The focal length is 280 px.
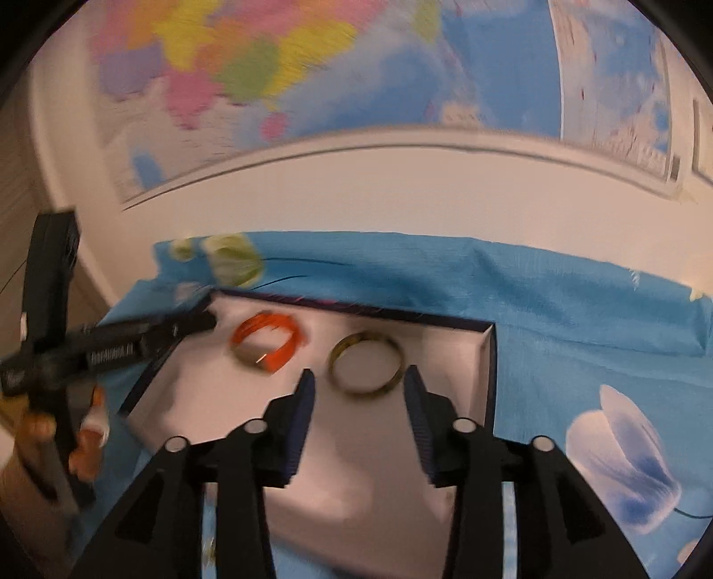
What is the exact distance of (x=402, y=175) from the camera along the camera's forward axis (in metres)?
0.234

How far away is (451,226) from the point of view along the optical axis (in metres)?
0.251

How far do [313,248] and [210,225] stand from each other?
0.655 ft

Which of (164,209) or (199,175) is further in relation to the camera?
(164,209)

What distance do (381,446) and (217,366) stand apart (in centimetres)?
17.3

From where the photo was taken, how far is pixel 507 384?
7.06 inches

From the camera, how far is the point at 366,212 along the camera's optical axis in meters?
0.275

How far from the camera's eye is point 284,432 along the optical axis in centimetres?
7.8

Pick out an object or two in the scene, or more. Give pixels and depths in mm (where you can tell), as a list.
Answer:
- coloured world map [311, 67]
- bangle [366, 367]
- watch [267, 340]: 251 mm

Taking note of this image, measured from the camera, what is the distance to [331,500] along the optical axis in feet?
0.470

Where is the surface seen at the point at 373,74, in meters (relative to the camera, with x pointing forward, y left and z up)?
(0.171, -0.013, 0.200)

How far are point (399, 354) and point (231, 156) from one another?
0.299m

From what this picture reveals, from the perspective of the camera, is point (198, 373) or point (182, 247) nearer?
point (198, 373)

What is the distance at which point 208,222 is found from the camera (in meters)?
0.368

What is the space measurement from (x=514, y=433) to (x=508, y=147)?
22.5 centimetres

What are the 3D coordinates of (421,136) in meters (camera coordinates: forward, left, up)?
(0.201, -0.055, 0.151)

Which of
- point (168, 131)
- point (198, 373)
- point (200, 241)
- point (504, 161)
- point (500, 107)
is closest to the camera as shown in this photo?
point (500, 107)

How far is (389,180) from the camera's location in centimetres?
24.2
